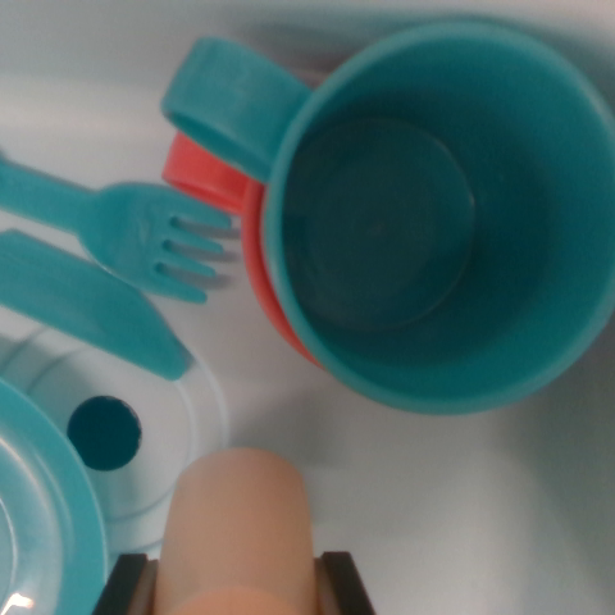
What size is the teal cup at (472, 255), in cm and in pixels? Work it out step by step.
True size ≈ 5.7 cm
Edges: (354, 56), (548, 381)
Size in the image = √((548 − 354)² + (381 − 56)²) = 378 px
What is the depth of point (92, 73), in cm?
16.6
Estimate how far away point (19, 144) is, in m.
0.182
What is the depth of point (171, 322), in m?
0.184
